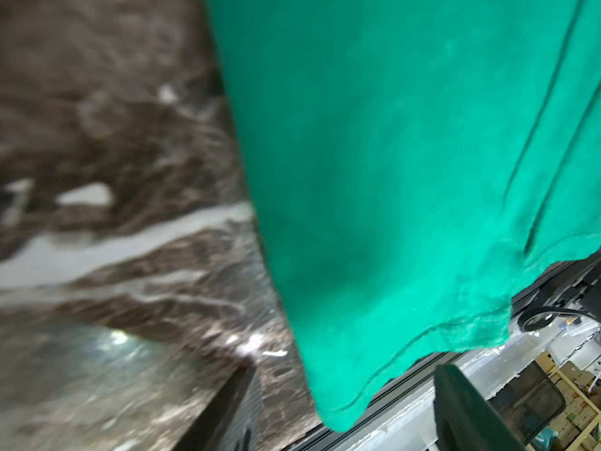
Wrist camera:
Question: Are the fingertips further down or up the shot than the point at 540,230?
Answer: In the shot, the fingertips appear further down.

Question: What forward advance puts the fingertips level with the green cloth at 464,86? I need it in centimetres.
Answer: Roughly 0.8 cm ahead of the tips.

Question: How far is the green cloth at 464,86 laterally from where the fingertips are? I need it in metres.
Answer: Should be 0.026 m to the right.

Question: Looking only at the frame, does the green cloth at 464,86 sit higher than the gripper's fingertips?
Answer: Yes.

